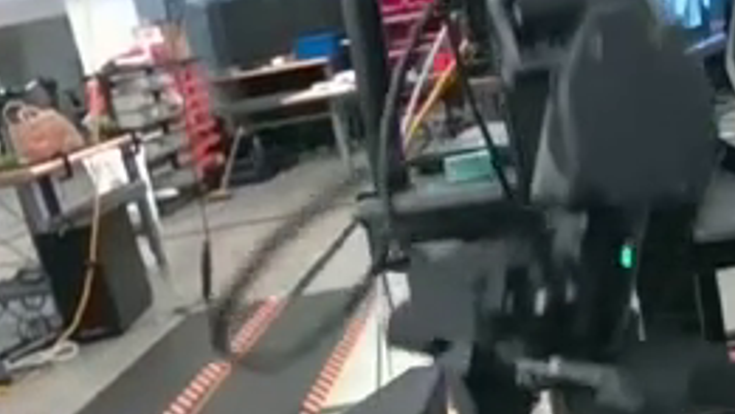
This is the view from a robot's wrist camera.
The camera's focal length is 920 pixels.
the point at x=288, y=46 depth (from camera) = 5.357 metres
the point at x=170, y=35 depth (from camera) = 5.345 metres
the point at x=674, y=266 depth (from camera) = 1.031 metres
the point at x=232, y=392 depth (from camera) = 3.256 metres
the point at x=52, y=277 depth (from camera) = 4.272 metres
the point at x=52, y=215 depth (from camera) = 4.346 metres
